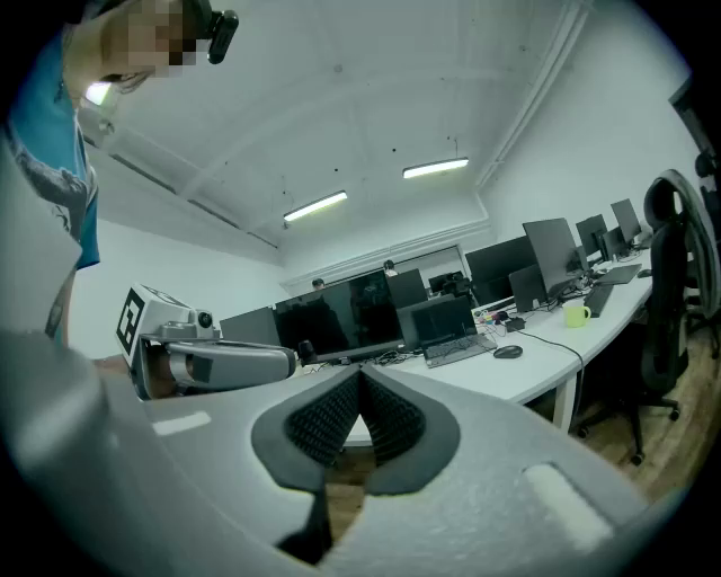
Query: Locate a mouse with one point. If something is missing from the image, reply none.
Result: (507, 353)
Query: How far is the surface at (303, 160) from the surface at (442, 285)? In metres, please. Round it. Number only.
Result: 3.2
